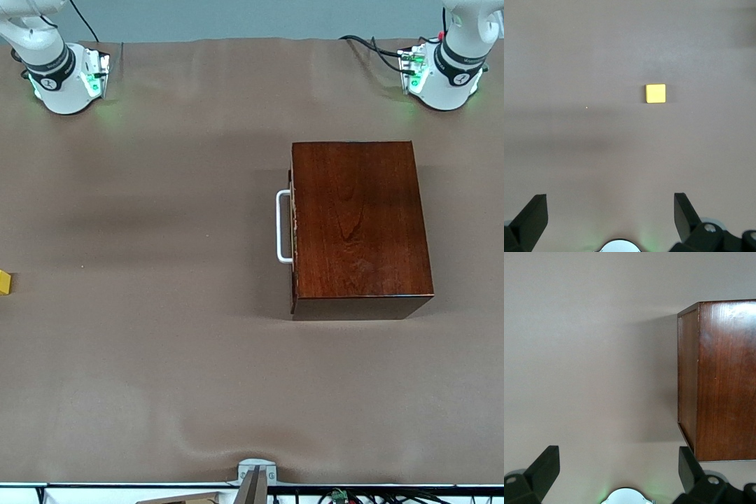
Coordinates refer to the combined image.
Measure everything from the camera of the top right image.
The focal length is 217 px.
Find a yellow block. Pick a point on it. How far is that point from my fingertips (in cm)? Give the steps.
Where the fingertips would meet: at (610, 197), depth ≈ 16.4 cm
Yellow block: at (655, 94), depth ≈ 58.3 cm
Ahead = object depth - fingertip depth = 58.3 - 16.4 = 41.9 cm
Right of the fingertips ≈ 9.2 cm
Down from the fingertips ≈ -12.8 cm
Straight-line distance = √(ahead² + right² + down²) = √(41.9² + 9.2² + (-12.8)²) = 44.8 cm
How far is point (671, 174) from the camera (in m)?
0.674
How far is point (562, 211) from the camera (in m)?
0.713
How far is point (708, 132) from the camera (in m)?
0.644
